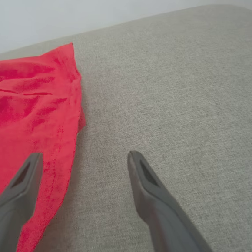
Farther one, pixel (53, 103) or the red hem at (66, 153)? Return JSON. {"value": "pixel (53, 103)"}
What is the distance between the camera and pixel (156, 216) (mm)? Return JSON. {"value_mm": 77}
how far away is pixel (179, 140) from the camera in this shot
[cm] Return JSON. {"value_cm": 18.2}
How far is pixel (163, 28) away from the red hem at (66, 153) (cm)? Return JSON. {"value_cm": 24.9}
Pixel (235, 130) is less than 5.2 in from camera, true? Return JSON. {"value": false}
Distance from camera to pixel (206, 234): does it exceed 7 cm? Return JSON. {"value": true}
